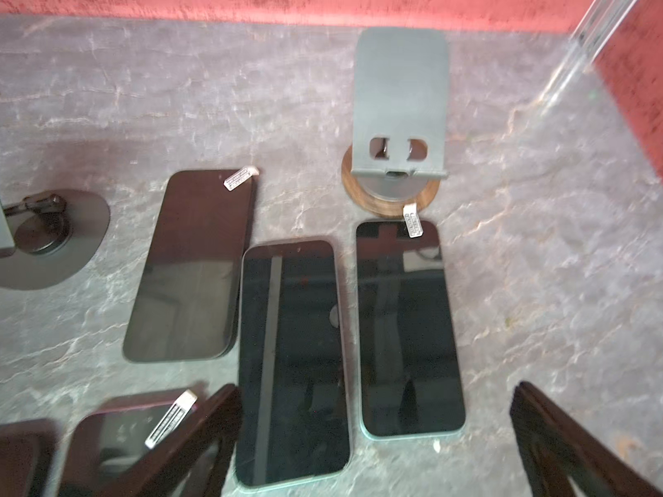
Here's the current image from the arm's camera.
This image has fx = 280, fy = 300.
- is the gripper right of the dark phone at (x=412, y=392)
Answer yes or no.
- No.
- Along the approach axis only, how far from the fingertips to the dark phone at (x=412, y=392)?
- 0.064m.
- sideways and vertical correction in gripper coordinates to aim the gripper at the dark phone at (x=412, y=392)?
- 0.028m right, 0.083m down.
